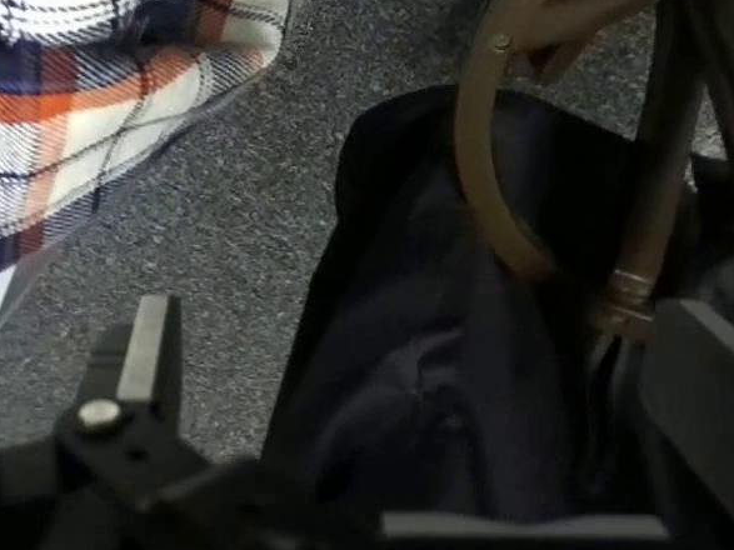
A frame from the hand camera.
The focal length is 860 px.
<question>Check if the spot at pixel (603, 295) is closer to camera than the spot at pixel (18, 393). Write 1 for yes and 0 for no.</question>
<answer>1</answer>
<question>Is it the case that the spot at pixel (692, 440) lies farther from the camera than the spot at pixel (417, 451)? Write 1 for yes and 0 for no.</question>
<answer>0</answer>
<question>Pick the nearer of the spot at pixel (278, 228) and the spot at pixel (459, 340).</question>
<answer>the spot at pixel (459, 340)</answer>
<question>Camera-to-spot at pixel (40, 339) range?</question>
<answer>1523 mm</answer>
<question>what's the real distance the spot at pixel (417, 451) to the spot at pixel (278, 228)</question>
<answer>919 mm</answer>
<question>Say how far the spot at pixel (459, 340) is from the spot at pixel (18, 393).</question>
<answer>1474 mm</answer>
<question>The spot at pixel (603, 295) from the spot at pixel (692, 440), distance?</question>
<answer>354 mm</answer>
